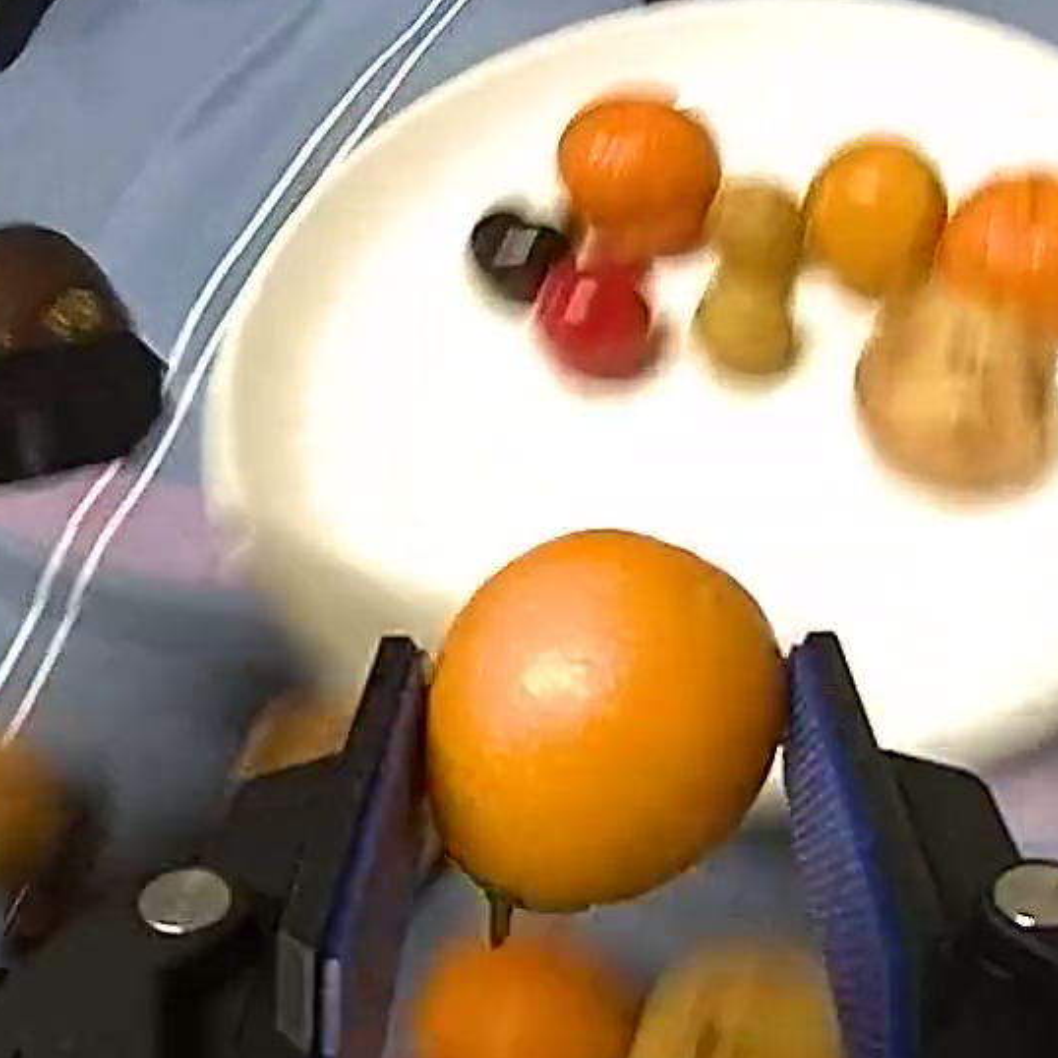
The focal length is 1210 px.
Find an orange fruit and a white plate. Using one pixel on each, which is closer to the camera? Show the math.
Orange fruit: at (606, 699), depth ~ 10.2 cm
White plate: at (398, 433), depth ~ 30.6 cm
Comparison: 10.2 < 30.6
Answer: orange fruit
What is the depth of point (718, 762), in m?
0.104
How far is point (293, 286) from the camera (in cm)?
32.1
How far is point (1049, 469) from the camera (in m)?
0.264
